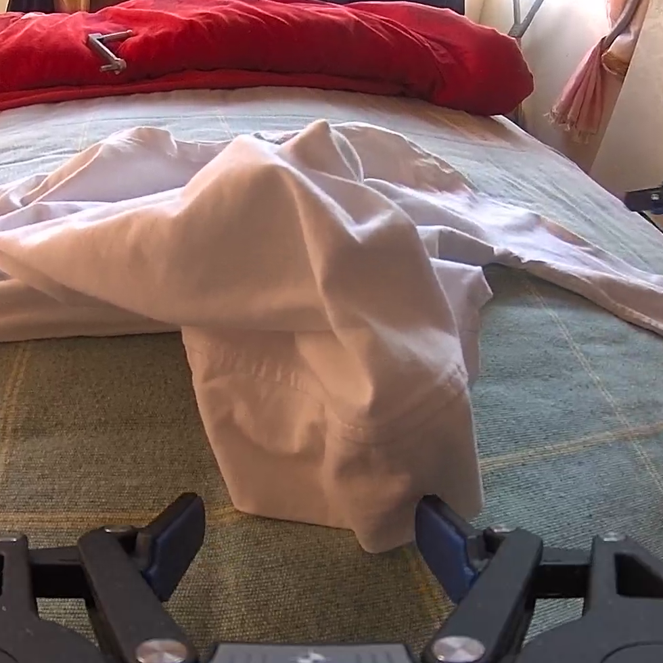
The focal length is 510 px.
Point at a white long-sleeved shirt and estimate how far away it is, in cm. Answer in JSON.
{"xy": [316, 262], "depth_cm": 14.0}
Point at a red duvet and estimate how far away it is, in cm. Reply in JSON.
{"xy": [456, 67], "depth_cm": 73.7}
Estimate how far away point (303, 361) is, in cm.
16.6
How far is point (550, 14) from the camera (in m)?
1.667
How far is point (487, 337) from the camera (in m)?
0.283
